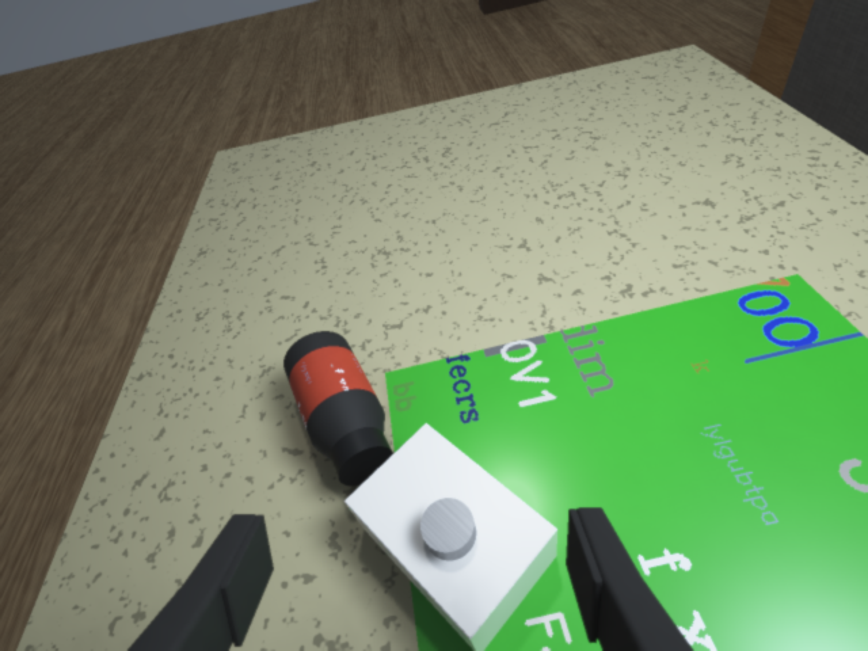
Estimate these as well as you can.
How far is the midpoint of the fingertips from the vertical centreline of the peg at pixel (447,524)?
Around 2.9 centimeters
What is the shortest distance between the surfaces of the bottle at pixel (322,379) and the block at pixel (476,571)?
Around 0.8 centimeters
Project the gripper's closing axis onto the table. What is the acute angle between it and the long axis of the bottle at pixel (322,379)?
Around 63 deg
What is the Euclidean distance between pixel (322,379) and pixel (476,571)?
Around 12.6 centimeters
